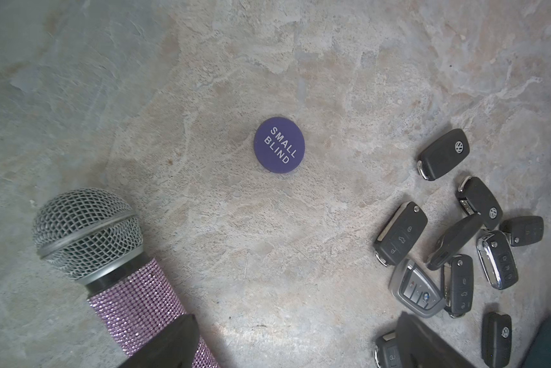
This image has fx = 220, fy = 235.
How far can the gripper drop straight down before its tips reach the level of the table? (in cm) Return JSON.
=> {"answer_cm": 10.4}
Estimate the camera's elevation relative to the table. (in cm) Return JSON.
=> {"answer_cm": 19.4}
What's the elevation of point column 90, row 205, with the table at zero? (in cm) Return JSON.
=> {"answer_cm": 3.9}
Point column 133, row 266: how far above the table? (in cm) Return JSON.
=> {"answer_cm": 3.5}
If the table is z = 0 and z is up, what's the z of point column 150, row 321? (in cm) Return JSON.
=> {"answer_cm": 3.9}
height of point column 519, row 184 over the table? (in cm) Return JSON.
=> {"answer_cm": 0.0}
